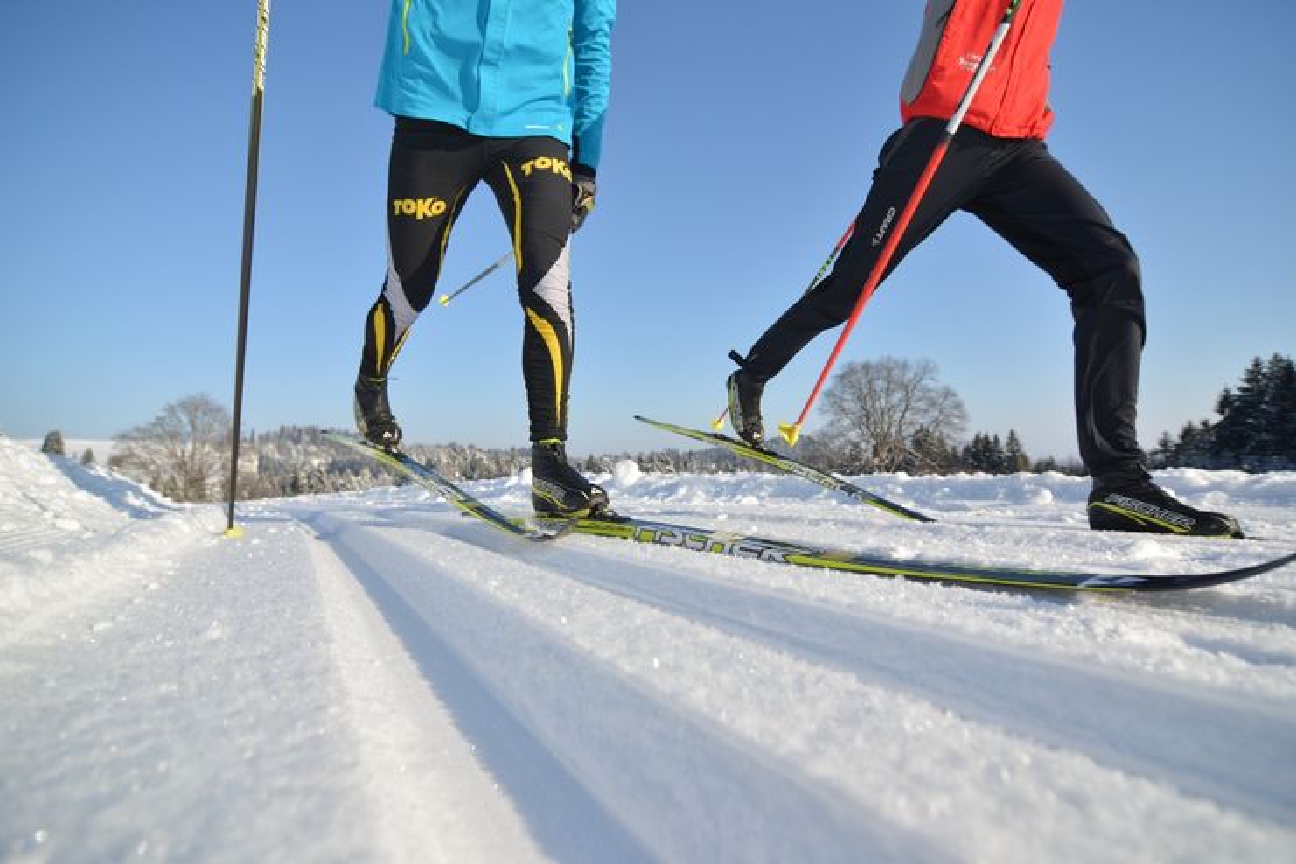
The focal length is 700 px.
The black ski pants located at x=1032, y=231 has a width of 0.58 m.
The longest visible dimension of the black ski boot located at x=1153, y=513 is 0.25 m.
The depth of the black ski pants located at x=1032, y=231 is 1.33 m.
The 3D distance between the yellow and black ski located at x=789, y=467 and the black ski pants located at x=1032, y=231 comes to 0.71 m.
